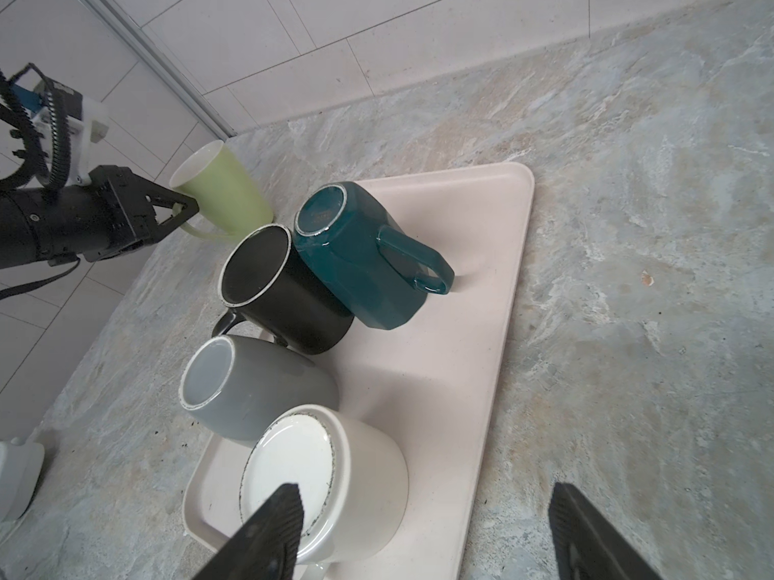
Determine the axial distance between the fingertips and the dark teal mug located at (374, 265).
A. 398 mm
B. 91 mm
C. 829 mm
D. 191 mm
Answer:
D
Determine the axial distance between the fingertips and the black mug located at (272, 293).
A. 190 mm
B. 128 mm
Answer:
A
Determine the axial distance between the fingertips and the grey mug located at (244, 378).
A. 256 mm
B. 133 mm
Answer:
B
Determine the axial distance between the fingertips and the white mug located at (319, 450).
A. 84 mm
B. 163 mm
Answer:
A
